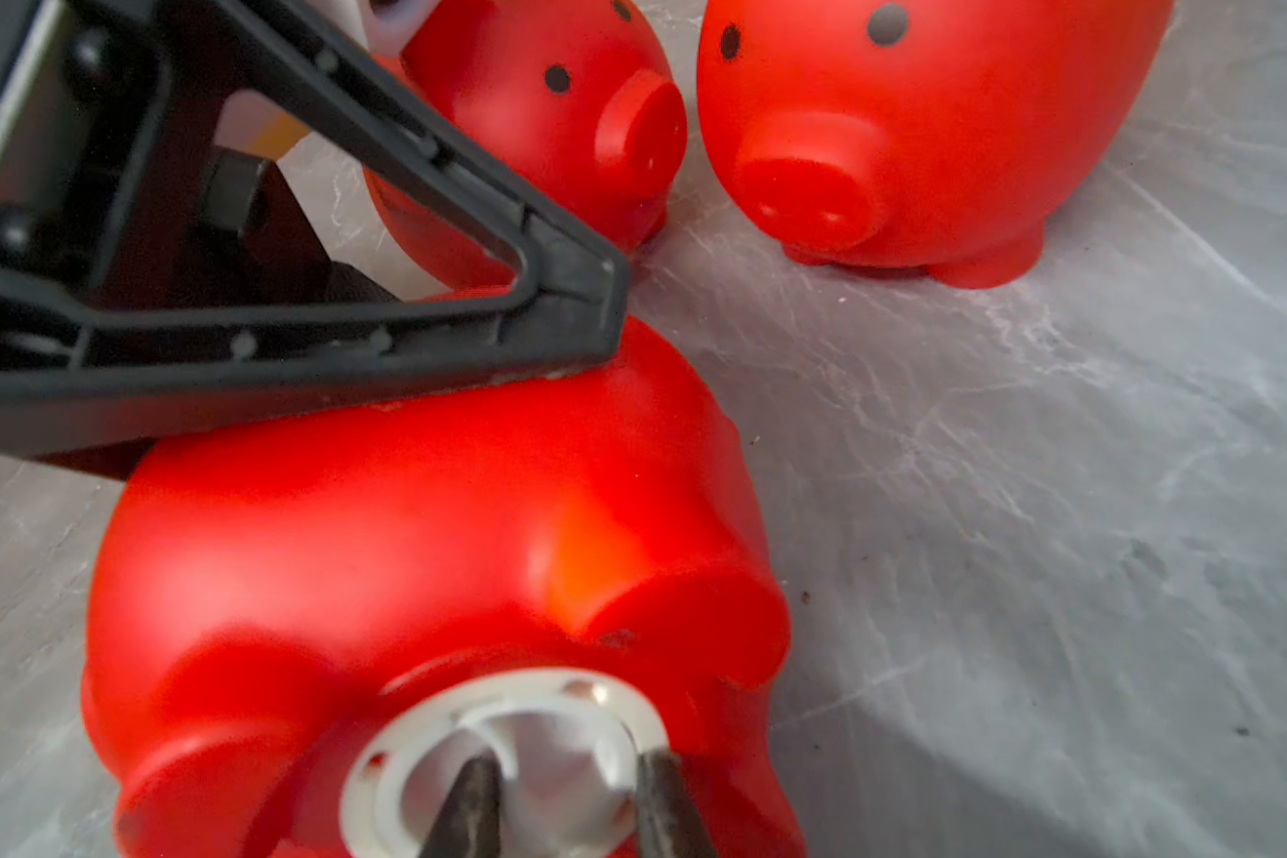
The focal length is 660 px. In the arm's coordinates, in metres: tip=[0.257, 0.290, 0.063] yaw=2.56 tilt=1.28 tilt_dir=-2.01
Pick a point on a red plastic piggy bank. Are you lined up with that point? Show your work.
Red plastic piggy bank: pixel (389, 590)
Spot straight below the gripper: (572, 795)
Offset right in the image ≈ -0.003 m
Offset up in the image ≈ 0.008 m
Image right, in the arm's axes = (cos(yaw), sin(yaw)) = (cos(2.56), sin(2.56)) = (-0.836, 0.549)
Image up, in the arm's axes = (-sin(yaw), cos(yaw)) = (-0.549, -0.836)
Move = offset right · image right + offset up · image up = -0.003 · (-0.836, 0.549) + 0.008 · (-0.549, -0.836) = (-0.002, -0.008) m
Goal = tip + move = (0.257, 0.290) + (-0.002, -0.008) = (0.255, 0.282) m
Distance to move = √((-0.002)² + (-0.008)²) = 0.008 m
Lined up (within 0.02 m)? 0.008 < 0.02, so yes
